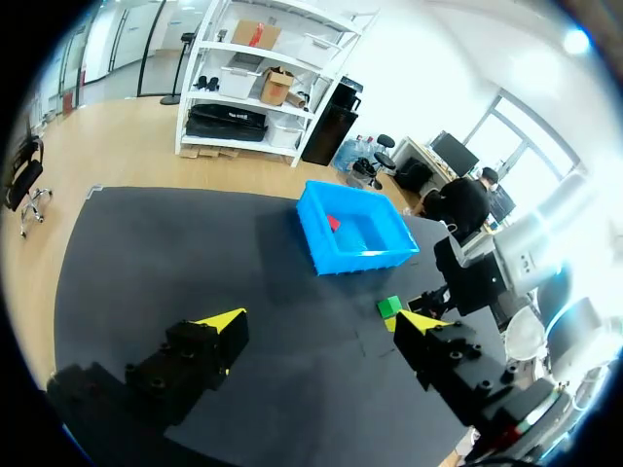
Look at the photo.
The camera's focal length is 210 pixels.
- 3D distance between the point at column 355, row 81 and the point at column 451, row 244: 214.5 centimetres
- the point at column 244, row 183 range from camera: 145.9 centimetres
- the point at column 355, row 81/the point at column 304, row 308 closer to camera: the point at column 304, row 308
- the point at column 258, row 241–the point at column 301, row 215 distance: 10.4 centimetres
